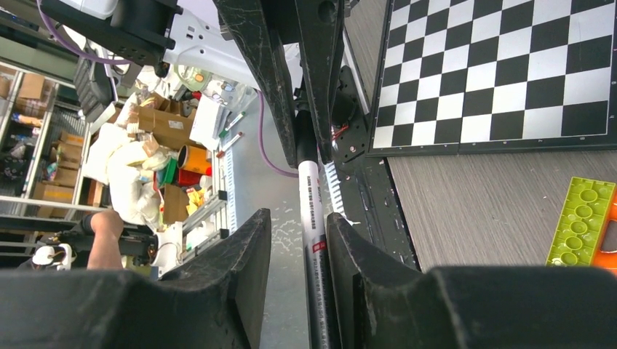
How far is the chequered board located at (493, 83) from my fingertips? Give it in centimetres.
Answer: 37.5 cm
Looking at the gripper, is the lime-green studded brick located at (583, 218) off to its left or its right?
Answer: right
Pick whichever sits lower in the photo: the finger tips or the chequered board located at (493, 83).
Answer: the finger tips
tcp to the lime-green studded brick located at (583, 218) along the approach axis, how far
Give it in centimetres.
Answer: 8.0 cm
